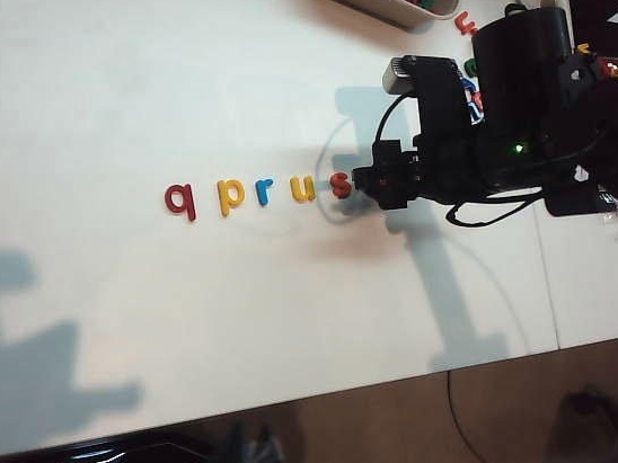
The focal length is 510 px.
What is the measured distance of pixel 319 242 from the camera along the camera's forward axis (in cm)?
49.3

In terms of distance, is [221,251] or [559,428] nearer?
[221,251]

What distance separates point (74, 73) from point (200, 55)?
0.111 m

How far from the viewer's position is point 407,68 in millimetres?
439

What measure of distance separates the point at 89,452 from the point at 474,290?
0.703 m

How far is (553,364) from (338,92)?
1448 mm

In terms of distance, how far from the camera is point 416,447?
53.69 inches

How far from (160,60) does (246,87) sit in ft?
0.265

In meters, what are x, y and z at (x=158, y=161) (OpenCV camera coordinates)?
(-0.129, -0.060, 0.438)

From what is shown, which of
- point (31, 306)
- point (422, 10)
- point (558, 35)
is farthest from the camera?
point (422, 10)

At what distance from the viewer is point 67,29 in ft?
1.395

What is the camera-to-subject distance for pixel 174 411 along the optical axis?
0.405 metres

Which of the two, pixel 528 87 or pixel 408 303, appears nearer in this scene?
pixel 528 87

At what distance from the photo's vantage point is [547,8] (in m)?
0.330

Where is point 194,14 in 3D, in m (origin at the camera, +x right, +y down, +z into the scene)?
(-0.107, -0.203, 0.480)

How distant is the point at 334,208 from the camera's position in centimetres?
50.7

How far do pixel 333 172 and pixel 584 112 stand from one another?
0.255m

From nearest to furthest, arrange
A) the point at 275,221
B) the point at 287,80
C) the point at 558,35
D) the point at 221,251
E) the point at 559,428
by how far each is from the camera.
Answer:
the point at 558,35
the point at 221,251
the point at 275,221
the point at 287,80
the point at 559,428

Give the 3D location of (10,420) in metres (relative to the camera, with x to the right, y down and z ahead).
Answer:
(-0.210, 0.133, 0.356)

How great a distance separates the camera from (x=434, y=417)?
55.39 inches

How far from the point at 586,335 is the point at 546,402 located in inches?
44.08

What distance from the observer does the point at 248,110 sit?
0.486 metres
